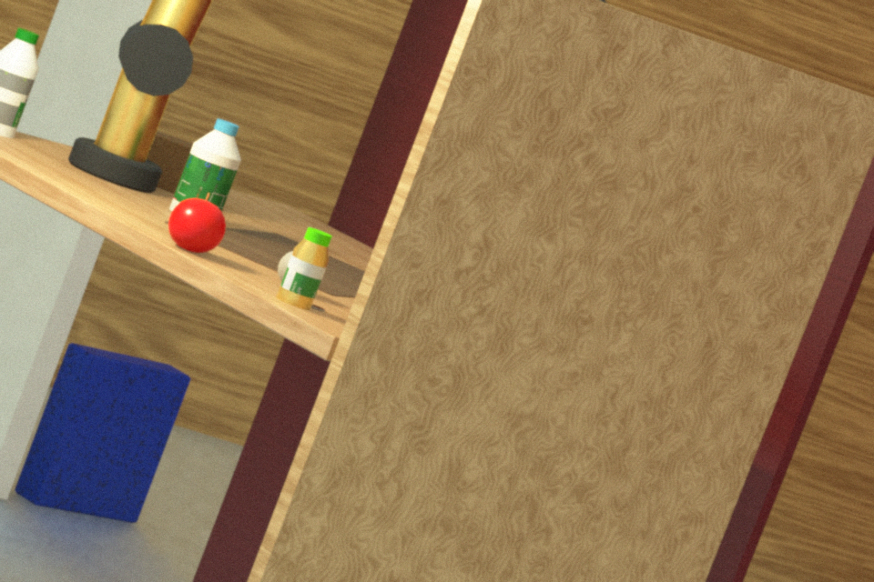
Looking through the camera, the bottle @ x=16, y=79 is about 4.91 metres away.
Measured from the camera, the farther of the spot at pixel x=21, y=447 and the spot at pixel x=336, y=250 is the spot at pixel x=21, y=447.
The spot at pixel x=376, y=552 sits 4.34 metres from the camera.
